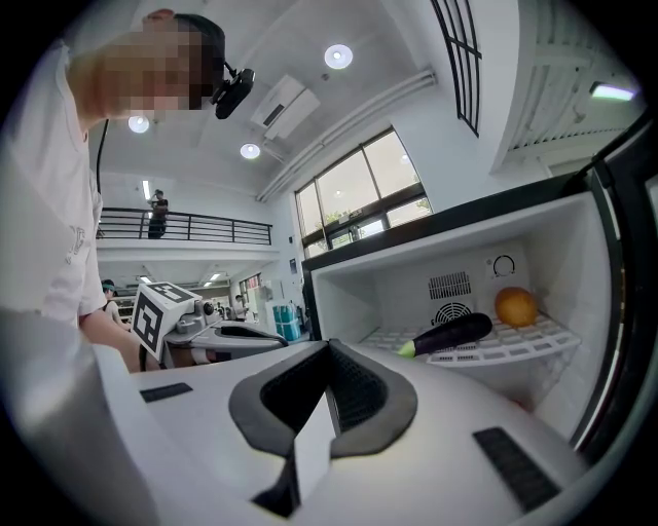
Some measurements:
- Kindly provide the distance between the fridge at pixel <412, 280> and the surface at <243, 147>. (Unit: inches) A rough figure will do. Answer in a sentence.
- The vector from the fridge at pixel <412, 280> to the surface at <243, 147> has a length of 187 inches.
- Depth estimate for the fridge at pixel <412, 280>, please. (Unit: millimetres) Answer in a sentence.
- Along the camera's viewing axis, the fridge at pixel <412, 280> is 337 millimetres out.
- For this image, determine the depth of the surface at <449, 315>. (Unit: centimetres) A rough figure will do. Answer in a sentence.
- The distance from the camera to the surface at <449, 315> is 27 centimetres.
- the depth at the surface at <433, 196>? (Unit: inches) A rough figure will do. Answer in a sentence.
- From where the picture was taken, the surface at <433, 196> is about 93 inches away.
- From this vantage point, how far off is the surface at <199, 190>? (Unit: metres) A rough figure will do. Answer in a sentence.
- Looking through the camera, the surface at <199, 190> is about 3.37 metres away.
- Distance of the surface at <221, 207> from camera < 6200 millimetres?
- yes
